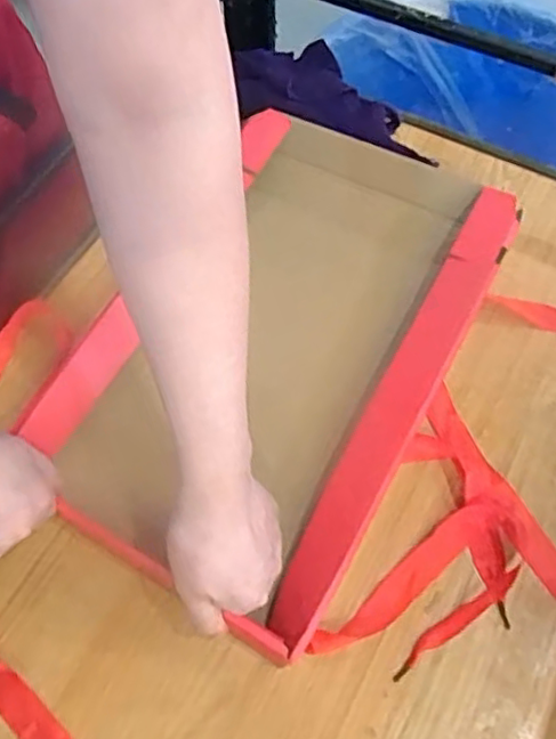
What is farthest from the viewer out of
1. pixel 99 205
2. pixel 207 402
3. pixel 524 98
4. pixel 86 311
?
pixel 524 98

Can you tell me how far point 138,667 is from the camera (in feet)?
1.638

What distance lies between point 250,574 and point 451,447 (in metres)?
0.199

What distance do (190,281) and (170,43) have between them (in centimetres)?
11.3

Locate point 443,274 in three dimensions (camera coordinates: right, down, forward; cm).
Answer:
(13.6, -8.1, 59.1)

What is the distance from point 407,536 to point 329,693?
0.118m

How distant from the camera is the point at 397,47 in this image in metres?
1.092

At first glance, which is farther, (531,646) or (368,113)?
(368,113)

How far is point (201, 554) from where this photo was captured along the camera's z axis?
0.437 meters

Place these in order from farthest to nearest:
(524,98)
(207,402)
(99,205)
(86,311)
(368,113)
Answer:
(524,98)
(368,113)
(86,311)
(207,402)
(99,205)

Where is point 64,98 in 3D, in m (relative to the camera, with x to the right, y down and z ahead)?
(-0.098, -0.124, 0.303)

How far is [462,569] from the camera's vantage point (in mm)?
532

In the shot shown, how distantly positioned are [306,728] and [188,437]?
0.223 meters

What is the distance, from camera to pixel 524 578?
52.9 cm

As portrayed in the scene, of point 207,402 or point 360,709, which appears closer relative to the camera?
point 207,402

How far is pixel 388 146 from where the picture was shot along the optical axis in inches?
26.66

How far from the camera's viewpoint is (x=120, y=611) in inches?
20.22

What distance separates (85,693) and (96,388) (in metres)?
0.218

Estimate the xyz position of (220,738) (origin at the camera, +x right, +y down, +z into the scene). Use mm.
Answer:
(-39, 234, 485)

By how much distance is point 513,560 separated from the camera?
21.02 inches

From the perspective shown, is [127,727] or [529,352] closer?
[127,727]

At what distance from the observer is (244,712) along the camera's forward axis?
0.493m

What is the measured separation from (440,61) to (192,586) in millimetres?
977
